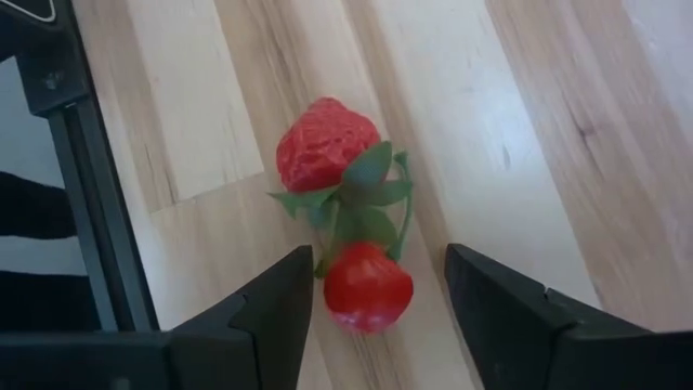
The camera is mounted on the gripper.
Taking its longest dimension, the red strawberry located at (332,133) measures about 2.8 centimetres.
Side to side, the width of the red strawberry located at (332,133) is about 1.8 centimetres.
